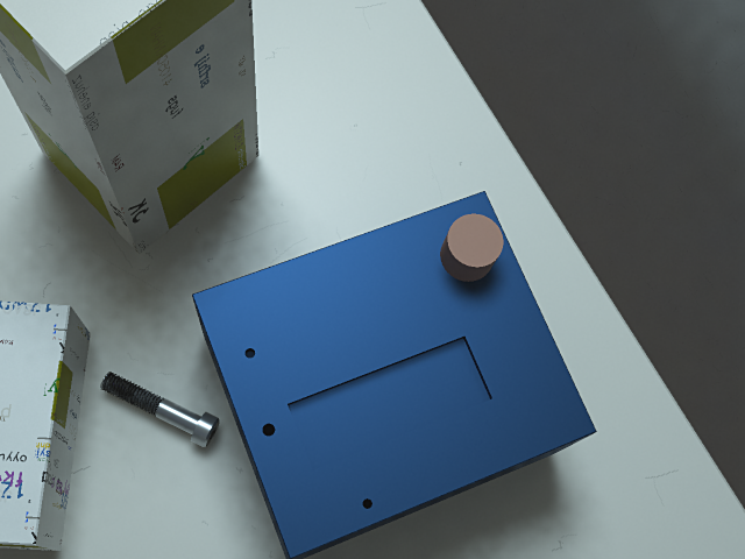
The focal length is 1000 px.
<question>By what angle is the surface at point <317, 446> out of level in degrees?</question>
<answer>0</answer>
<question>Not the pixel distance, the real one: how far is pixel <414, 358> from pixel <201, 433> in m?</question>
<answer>0.111</answer>
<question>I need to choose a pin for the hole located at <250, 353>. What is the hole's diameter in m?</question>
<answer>0.004</answer>
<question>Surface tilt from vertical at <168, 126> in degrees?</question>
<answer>0</answer>
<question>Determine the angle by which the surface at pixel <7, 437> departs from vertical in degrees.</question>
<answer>90</answer>
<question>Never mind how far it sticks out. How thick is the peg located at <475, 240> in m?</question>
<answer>0.024</answer>
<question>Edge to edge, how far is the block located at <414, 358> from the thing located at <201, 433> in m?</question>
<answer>0.007</answer>
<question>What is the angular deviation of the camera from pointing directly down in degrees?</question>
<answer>18</answer>
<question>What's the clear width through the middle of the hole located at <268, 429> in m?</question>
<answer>0.005</answer>
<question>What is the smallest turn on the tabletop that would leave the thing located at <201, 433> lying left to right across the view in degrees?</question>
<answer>25</answer>
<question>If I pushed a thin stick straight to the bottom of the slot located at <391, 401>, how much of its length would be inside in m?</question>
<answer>0.004</answer>
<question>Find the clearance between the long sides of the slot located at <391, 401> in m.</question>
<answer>0.030</answer>
